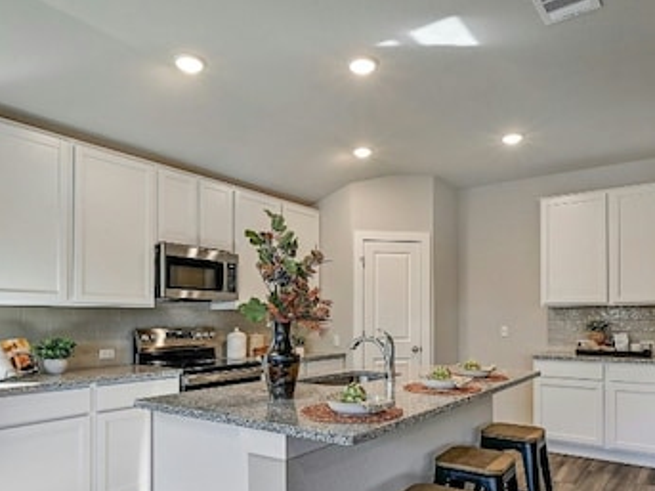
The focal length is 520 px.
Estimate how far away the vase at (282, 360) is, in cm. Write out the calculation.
Endpoints: (281, 321), (281, 400)
True size ≈ 34.6 cm
Size in pixels = 400 − 321 = 79 px
Distance from the camera = focal length × true size ÷ size in pixels = 520 × 34.6 ÷ 79 = 227.7 cm
